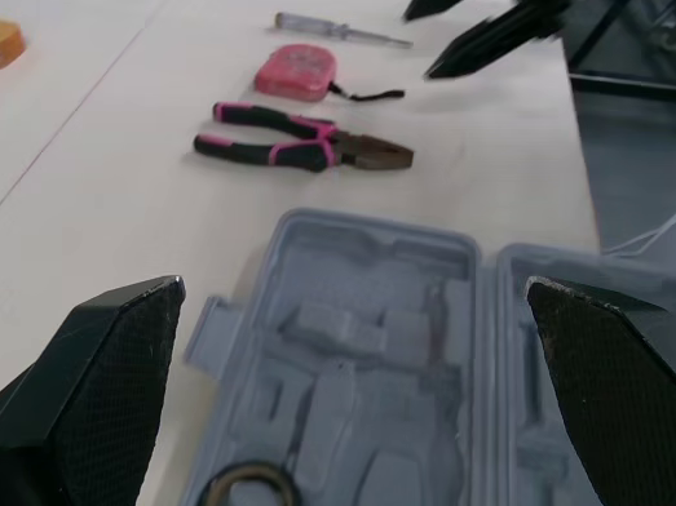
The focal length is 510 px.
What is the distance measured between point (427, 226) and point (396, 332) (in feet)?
0.289

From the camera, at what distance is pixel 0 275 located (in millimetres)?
290

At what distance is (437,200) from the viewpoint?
0.346m

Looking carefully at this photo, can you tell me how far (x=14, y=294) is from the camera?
28.2 cm

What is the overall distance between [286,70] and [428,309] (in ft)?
0.781

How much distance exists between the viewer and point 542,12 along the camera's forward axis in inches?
12.44

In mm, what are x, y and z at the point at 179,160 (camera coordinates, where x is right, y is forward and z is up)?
(-114, 358, 66)

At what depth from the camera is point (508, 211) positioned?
0.344 m

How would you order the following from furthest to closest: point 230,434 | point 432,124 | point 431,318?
1. point 432,124
2. point 431,318
3. point 230,434

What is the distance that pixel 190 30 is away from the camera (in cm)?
47.1

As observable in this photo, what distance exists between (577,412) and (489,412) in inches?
6.28

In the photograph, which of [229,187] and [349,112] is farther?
[349,112]

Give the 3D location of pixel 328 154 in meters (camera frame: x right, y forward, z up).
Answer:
(-0.007, 0.352, 0.068)

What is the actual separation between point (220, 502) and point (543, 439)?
0.147 metres

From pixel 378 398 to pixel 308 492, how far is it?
55 millimetres

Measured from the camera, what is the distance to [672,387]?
2.55 inches

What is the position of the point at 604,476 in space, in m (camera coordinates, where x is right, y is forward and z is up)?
(0.040, 0.078, -0.034)

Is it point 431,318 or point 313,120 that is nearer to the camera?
point 431,318

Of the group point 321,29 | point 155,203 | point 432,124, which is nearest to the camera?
point 155,203

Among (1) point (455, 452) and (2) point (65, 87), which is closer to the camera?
(1) point (455, 452)

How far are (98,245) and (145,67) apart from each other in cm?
19.9

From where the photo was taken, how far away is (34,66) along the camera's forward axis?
1.400 ft

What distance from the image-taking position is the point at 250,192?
0.341 meters
